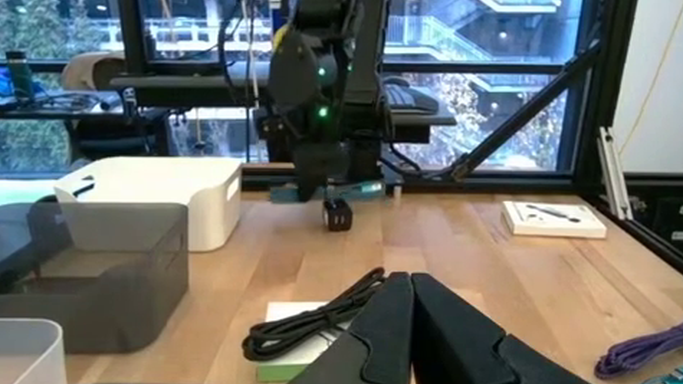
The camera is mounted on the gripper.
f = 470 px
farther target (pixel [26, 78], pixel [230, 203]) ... pixel [26, 78]
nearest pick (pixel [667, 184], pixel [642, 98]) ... pixel [667, 184]
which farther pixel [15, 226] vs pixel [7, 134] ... pixel [7, 134]
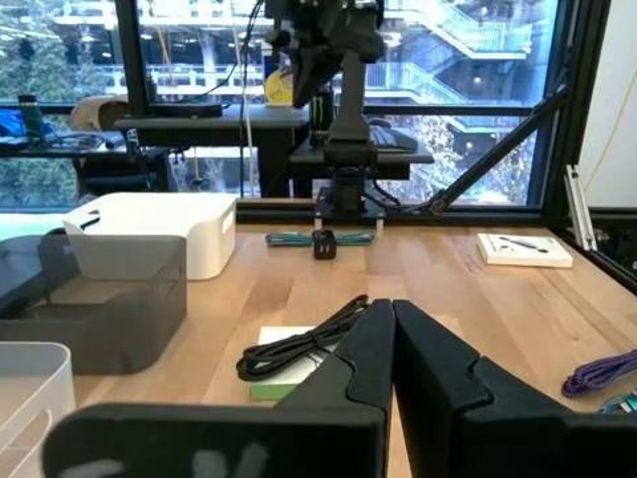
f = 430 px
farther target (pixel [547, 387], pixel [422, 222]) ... pixel [422, 222]
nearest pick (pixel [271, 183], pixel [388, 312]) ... pixel [388, 312]
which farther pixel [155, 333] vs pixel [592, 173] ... pixel [592, 173]
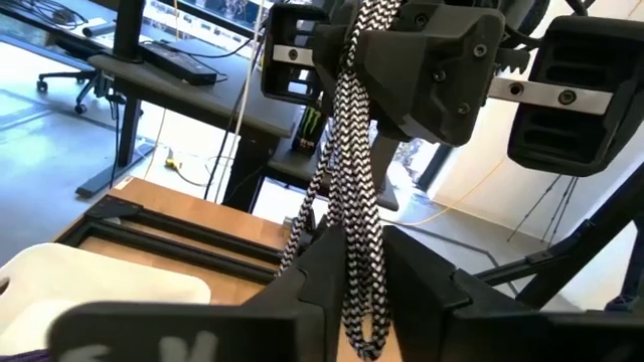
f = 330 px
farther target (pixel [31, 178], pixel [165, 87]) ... pixel [31, 178]
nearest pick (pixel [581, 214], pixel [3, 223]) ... pixel [3, 223]
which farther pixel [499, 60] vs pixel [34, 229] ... pixel [34, 229]
